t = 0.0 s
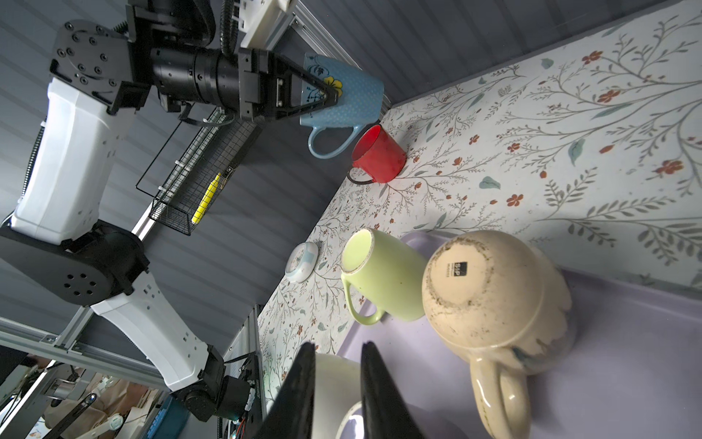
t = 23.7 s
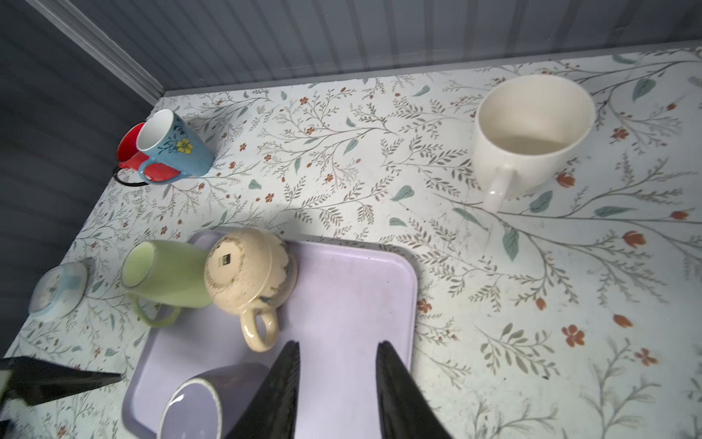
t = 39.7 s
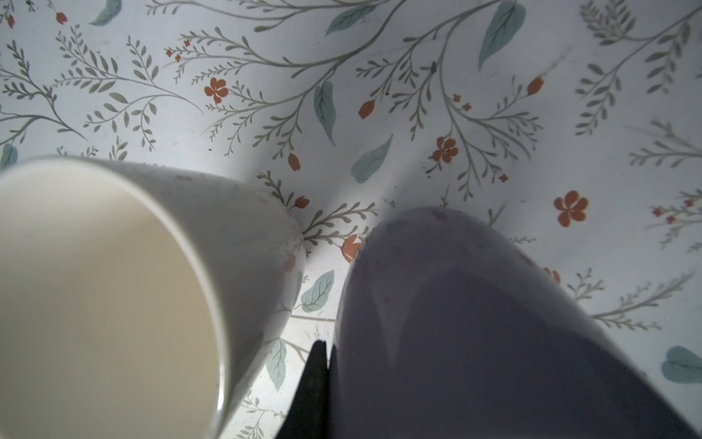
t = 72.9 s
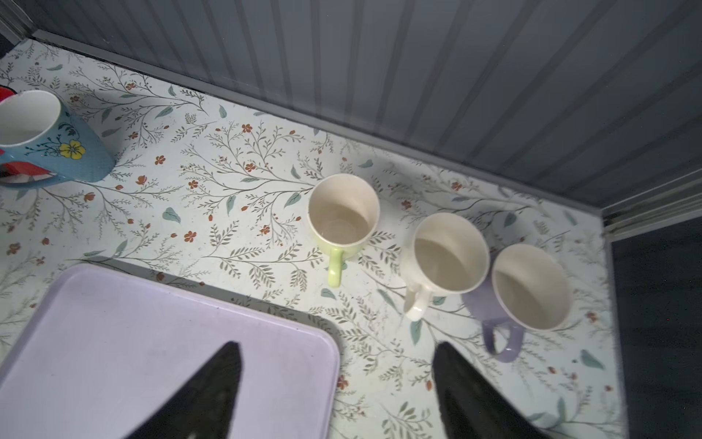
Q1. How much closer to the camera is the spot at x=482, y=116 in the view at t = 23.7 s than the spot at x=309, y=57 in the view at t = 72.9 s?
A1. 0.139 metres

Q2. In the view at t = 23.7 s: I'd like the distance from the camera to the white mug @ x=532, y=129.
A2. 0.260 metres

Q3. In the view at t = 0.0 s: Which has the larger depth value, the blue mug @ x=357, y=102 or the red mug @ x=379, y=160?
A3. the red mug

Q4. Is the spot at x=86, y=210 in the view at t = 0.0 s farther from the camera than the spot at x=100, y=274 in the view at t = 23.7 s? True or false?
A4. false

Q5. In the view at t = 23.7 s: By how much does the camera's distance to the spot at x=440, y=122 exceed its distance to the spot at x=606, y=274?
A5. 0.122 metres

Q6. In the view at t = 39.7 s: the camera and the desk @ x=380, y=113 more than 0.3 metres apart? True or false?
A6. false

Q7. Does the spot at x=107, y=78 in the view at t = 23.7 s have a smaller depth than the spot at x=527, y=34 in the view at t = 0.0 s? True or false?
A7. false

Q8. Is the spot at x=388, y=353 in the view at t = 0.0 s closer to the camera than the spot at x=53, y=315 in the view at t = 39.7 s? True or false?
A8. false

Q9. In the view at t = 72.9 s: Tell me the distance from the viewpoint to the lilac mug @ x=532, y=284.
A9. 0.297 metres

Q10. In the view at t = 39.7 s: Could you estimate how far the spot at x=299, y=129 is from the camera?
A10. 0.149 metres

